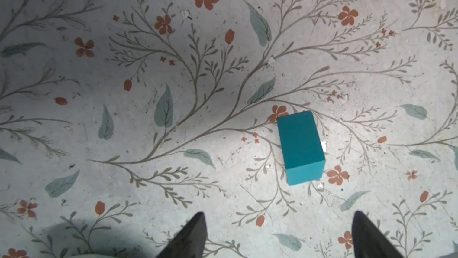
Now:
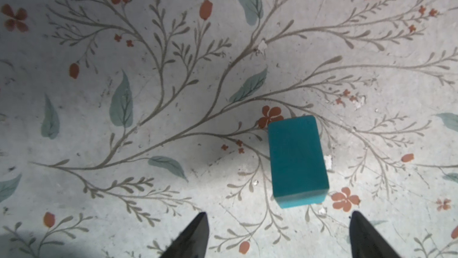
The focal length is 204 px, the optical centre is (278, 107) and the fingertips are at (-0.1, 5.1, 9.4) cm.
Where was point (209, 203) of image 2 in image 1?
[232, 185]
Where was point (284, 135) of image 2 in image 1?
[289, 127]
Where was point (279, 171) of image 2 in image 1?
[287, 156]
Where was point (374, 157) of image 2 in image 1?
[357, 140]
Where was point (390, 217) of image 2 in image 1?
[372, 188]
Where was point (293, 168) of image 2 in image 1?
[297, 153]
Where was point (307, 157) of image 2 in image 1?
[308, 143]
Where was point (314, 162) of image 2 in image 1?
[313, 147]
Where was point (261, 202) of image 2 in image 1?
[273, 181]
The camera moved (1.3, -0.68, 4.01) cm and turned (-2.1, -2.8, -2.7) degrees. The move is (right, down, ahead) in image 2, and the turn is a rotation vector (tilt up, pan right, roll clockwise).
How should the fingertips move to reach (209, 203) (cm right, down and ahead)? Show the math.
Same point in image 1: (232, 185)
Lens distortion: small
With the camera's turn undone = (232, 185) rotated by (2.1, 2.8, 2.7) degrees = (240, 174)
Shift in x = 240 - 209 = 31 px
Pixels from centre = 240 - 278 = -38 px
Depth = (focal length * move right - pixels from centre * move ahead) / shift = (204 * 1.3 - (-38) * 4.01) / 31 = (265.2 - (-152.38)) / 31 = 417.58 / 31 = 13.5 cm
Right of the camera: about -4.6 cm
Down from the camera: about 5.9 cm
Offset = (right, down, depth) - fingertips = (-4.6, 5.9, 13.5) - (-0.1, 5.1, 9.4) = (-4.5, 0.8, 4.1) cm
If I closed now, would that point be between the fingertips? no
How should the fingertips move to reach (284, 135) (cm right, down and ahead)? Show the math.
Same point in image 1: (289, 127)
Lens distortion: small
With the camera's turn undone = (289, 127) rotated by (2.1, 2.8, 2.7) degrees = (298, 120)
Shift in y = 120 - 135 = -15 px
Pixels from centre = 120 - 107 = 13 px
Depth = (focal length * move down - pixels from centre * move ahead) / shift = (204 * (-0.68) - 13 * 4.01) / (-15) = (-138.72 - 52.13) / (-15) = -190.85 / (-15) = 12.7 cm
Right of the camera = (x - centre x) * depth / focal length = (284 - 278) * 12.7 / 204 = 0.4 cm
Down from the camera = (y - centre y) * depth / focal length = (135 - 107) * 12.7 / 204 = 1.7 cm
Offset = (right, down, depth) - fingertips = (0.4, 1.7, 12.7) - (-0.1, 5.1, 9.4) = (0.5, -3.4, 3.3) cm
If I closed now, would that point be between the fingertips? no
